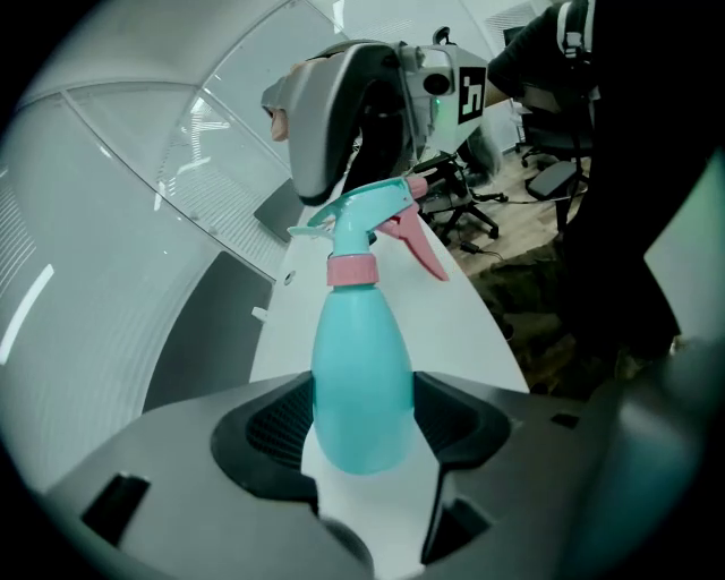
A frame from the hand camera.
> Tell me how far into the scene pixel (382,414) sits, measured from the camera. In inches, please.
2.8 inches.
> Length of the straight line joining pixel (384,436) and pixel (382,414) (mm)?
16 millimeters.
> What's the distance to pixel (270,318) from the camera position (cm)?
54.2 centimeters.
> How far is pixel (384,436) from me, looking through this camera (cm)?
7.1 centimeters.
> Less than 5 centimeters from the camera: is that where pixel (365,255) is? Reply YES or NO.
NO.
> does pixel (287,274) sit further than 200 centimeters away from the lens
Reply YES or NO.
NO.
